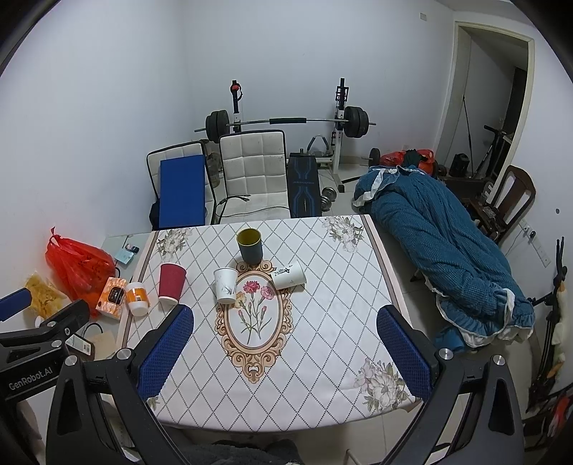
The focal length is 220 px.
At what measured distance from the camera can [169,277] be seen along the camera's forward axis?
2.001 feet

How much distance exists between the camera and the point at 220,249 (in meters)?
0.773

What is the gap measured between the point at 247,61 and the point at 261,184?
1.418m

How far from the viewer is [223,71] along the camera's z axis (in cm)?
165.2

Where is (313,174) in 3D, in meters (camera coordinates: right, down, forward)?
(0.288, -0.681, 2.085)

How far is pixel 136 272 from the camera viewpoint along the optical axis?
0.703 metres

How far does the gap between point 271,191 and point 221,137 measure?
1.650ft

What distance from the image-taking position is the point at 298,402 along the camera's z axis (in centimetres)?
44.0

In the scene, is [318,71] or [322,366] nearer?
[322,366]

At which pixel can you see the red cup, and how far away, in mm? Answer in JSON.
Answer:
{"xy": [172, 283], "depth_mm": 607}

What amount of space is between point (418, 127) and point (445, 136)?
508 millimetres

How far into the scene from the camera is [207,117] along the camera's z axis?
1.761m

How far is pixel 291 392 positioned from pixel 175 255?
2.020 feet

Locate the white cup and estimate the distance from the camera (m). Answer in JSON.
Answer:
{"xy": [225, 285], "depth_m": 0.605}

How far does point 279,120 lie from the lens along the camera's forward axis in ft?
6.095

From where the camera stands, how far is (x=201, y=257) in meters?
0.751

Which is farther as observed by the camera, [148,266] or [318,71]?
[318,71]

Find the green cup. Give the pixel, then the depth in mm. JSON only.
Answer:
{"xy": [249, 246], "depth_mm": 640}

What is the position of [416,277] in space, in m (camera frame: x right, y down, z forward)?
(1.005, 0.259, 1.460)

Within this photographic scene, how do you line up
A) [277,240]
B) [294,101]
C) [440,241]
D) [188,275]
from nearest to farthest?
[188,275] → [277,240] → [440,241] → [294,101]
